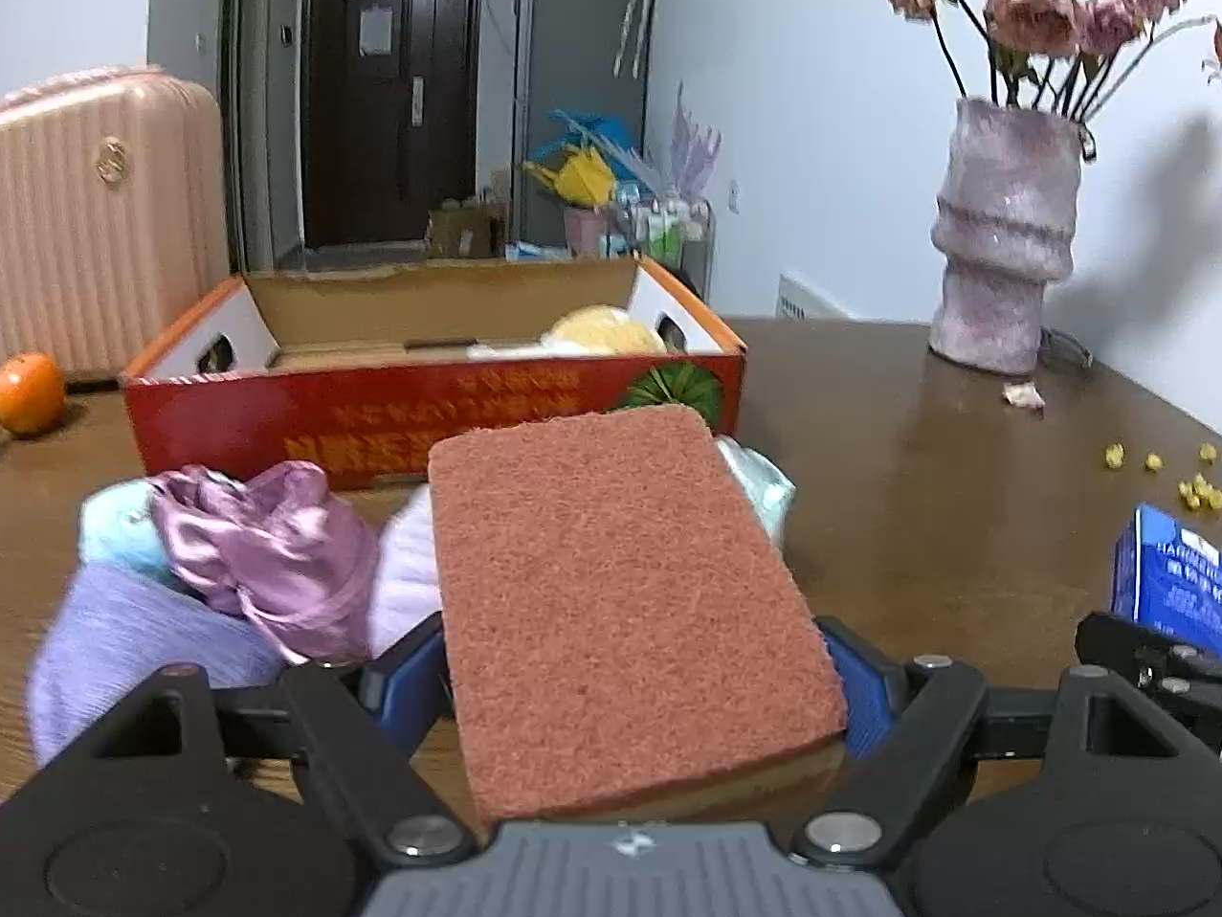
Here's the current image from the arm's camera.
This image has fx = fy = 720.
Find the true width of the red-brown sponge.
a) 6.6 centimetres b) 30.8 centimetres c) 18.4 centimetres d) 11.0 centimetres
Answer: a
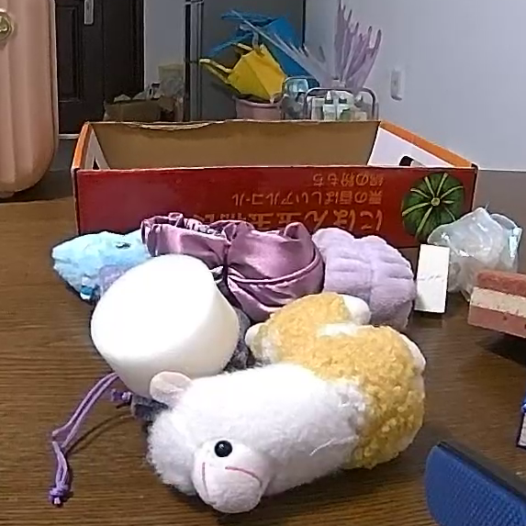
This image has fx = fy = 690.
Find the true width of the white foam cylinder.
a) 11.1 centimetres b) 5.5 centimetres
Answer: b
